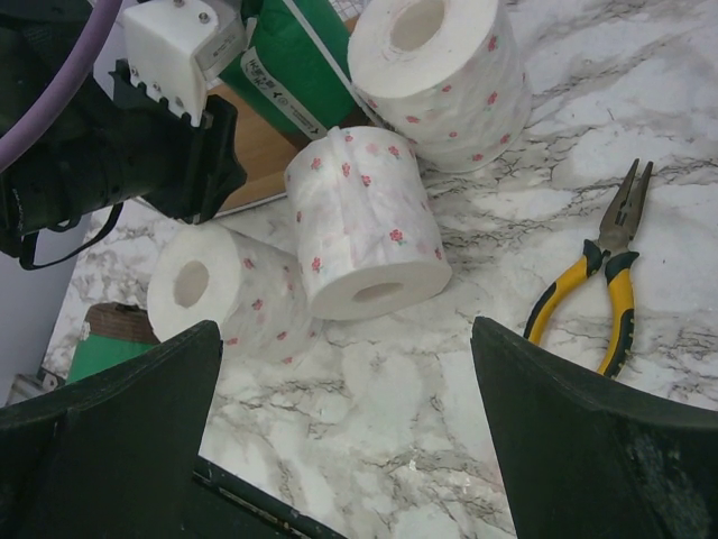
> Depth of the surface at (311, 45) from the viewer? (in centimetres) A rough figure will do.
It's 34 centimetres away.
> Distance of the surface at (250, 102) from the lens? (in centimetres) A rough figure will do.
Approximately 38 centimetres.
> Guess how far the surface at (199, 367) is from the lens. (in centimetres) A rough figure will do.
About 13 centimetres from the camera.
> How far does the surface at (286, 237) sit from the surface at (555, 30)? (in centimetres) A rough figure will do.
They're about 31 centimetres apart.
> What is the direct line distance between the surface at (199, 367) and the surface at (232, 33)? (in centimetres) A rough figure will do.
The distance is about 22 centimetres.
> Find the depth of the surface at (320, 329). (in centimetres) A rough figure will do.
That's 42 centimetres.
